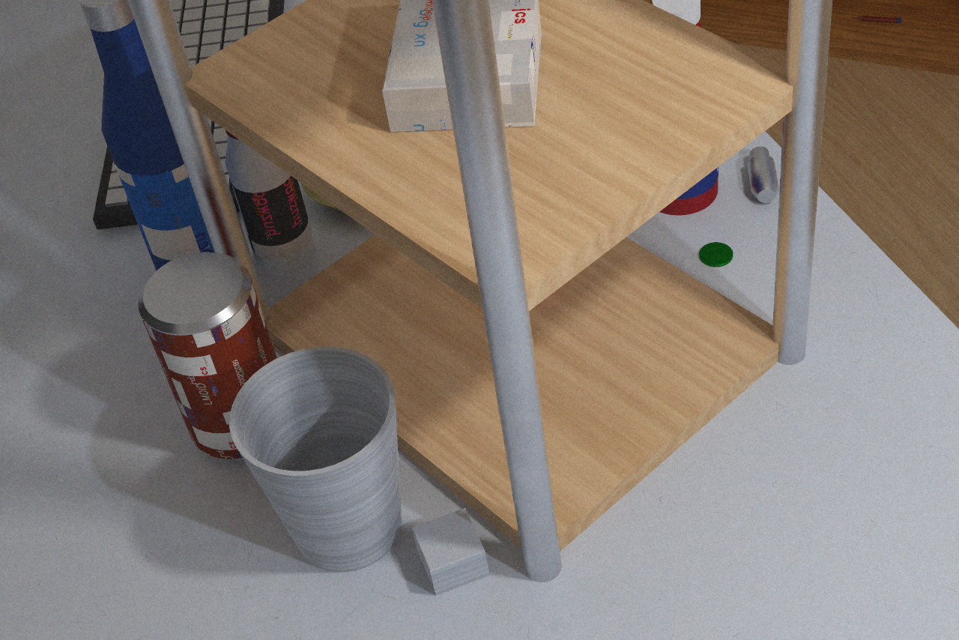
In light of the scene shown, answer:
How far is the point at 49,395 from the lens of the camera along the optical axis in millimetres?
933

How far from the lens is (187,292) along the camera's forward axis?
80.7 cm

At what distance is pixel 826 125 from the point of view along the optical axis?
2.47 meters

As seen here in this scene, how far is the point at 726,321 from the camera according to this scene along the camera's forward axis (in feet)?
2.91

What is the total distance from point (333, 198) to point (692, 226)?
334mm

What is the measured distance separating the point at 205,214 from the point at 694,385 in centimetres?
31.5

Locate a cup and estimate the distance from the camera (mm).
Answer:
[321, 431], 819 mm

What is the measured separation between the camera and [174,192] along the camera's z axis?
909mm

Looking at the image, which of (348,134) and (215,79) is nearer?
(348,134)

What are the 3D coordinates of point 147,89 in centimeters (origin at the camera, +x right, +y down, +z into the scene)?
(-20.4, -14.1, 86.7)

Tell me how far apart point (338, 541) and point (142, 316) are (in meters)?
0.17

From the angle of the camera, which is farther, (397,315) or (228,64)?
(397,315)

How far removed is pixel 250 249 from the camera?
3.315 feet

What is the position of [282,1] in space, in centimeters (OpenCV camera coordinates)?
(-16.9, -27.4, 121.6)

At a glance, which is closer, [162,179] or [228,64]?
[228,64]

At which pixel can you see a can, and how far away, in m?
(206, 340), 0.795 m

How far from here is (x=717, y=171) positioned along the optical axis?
977 millimetres

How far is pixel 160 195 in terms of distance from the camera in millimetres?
909

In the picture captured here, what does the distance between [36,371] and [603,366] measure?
382 mm
